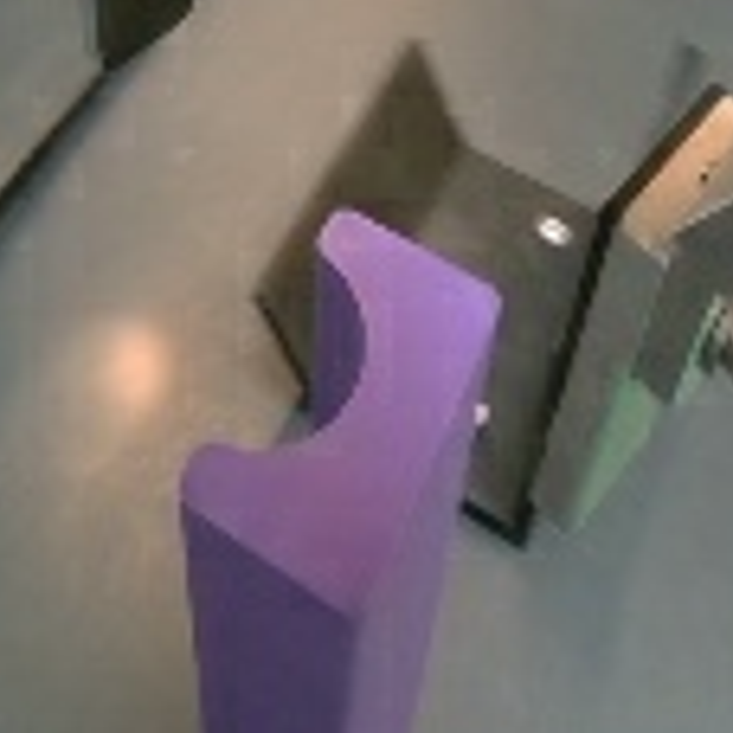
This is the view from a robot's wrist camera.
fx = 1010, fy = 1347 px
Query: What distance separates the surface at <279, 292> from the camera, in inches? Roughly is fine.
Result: 13 inches
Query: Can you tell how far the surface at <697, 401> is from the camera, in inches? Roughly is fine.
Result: 15 inches
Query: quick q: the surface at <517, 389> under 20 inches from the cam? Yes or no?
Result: yes
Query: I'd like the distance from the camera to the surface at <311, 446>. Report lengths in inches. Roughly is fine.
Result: 7 inches
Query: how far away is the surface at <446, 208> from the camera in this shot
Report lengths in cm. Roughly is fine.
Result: 40 centimetres
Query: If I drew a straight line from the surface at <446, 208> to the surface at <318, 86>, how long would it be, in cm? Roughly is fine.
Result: 8 centimetres
